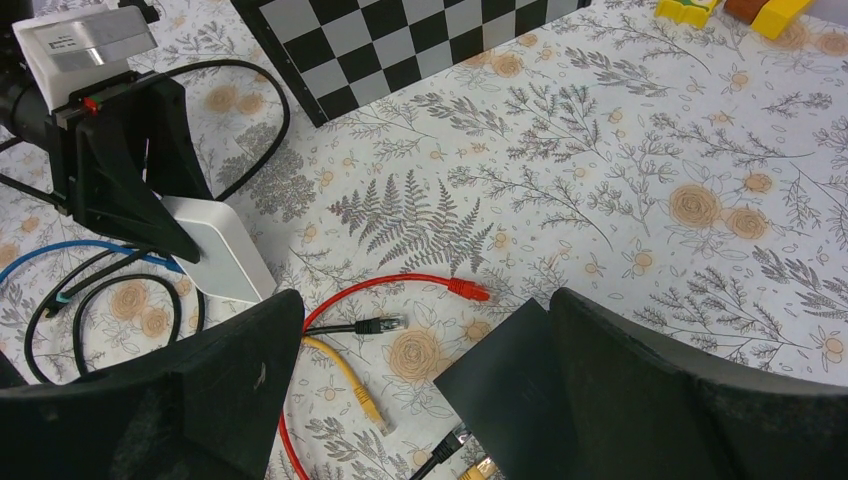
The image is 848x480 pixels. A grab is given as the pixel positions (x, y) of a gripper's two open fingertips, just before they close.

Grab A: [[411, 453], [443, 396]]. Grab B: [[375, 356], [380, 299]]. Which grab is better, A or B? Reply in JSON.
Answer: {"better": "B", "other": "misses"}

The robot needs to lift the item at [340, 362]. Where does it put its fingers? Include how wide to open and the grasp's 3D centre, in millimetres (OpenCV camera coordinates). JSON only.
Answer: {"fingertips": [[335, 389], [393, 301]], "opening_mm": 86, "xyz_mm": [-53, 83, 363]}

